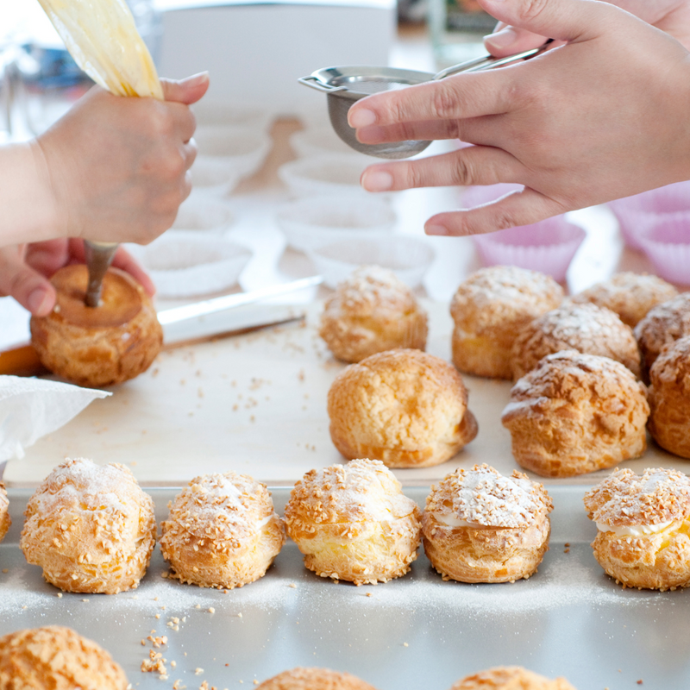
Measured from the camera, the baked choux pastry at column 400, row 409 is 0.57 m away.
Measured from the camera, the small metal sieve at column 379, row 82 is 0.57 m away.
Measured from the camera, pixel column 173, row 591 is 0.49 m away.
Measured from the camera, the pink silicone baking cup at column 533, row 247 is 0.78 m away.
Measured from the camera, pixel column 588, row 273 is 0.81 m away.
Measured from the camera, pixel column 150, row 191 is 0.55 m away.
